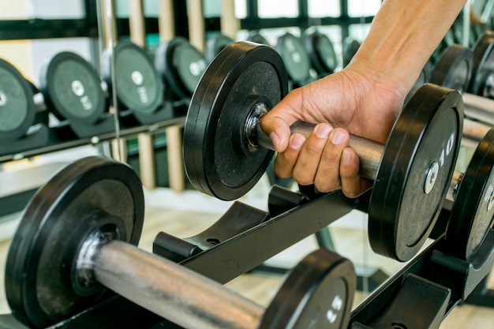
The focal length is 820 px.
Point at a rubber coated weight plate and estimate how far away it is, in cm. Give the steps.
Pixel: (414, 171)
Endpoints: (389, 256), (443, 87)
Size in pixels = √((443 - 389)² + (256 - 87)²) = 177 px
Actual size ≈ 15.3 cm
Depth = focal length × actual size / size in pixels = 820 × 15.3 / 177 = 70.9 cm
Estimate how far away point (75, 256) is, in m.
0.661
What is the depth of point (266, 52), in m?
0.813
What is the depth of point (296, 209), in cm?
84.1
